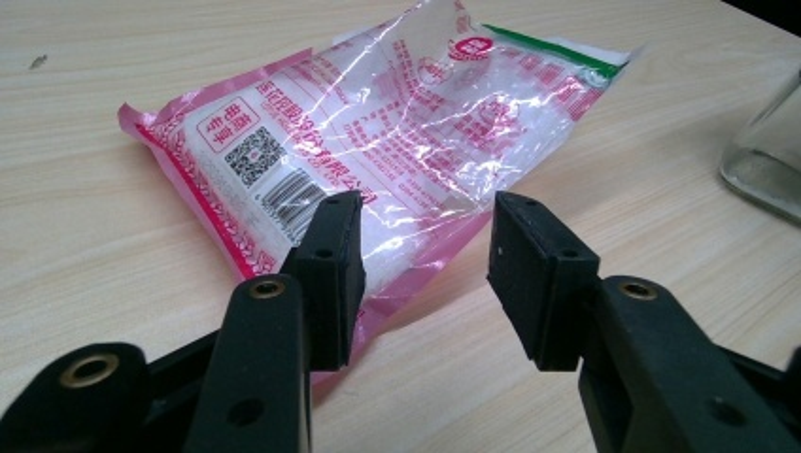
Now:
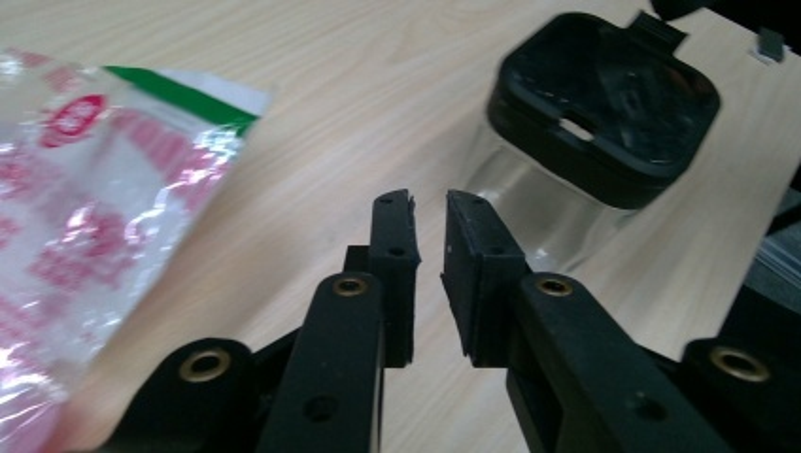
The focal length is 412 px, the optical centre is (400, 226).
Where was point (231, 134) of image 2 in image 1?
[596, 73]
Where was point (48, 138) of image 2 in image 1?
[456, 55]
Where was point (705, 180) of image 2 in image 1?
out of view
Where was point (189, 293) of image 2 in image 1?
[515, 192]
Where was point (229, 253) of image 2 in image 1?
[540, 175]
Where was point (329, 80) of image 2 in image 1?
hidden
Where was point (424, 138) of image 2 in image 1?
[677, 139]
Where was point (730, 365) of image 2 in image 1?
on the gripper
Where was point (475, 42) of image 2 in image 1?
[705, 85]
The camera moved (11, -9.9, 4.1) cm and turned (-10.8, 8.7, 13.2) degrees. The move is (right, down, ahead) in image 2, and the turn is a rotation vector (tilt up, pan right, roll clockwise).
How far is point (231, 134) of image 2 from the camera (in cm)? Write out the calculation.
Match in image 1: (596, 73)
Lens distortion: small
Without the rotation = (596, 73) rotated by (10.8, -8.7, -13.2) degrees = (490, -48)
Disparity in x = 490 - 231 = 259 px
Pixels from centre = 490 - 400 = 90 px
Depth = (focal length · move right - pixels from centre · move ahead) / disparity = (412 · 11 - 90 · 4.1) / 259 = (4532 - 369) / 259 = 4163 / 259 = 16.1 cm
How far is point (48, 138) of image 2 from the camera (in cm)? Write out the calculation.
Match in image 1: (456, 55)
Lens distortion: small
Without the rotation = (456, 55) rotated by (10.8, -8.7, -13.2) degrees = (342, -46)
Disparity in x = 342 - 48 = 294 px
Pixels from centre = 342 - 400 = -58 px
Depth = (focal length · move right - pixels from centre · move ahead) / disparity = (412 · 11 - (-58) · 4.1) / 294 = (4532 - (-237.8)) / 294 = 4769.8 / 294 = 16.2 cm
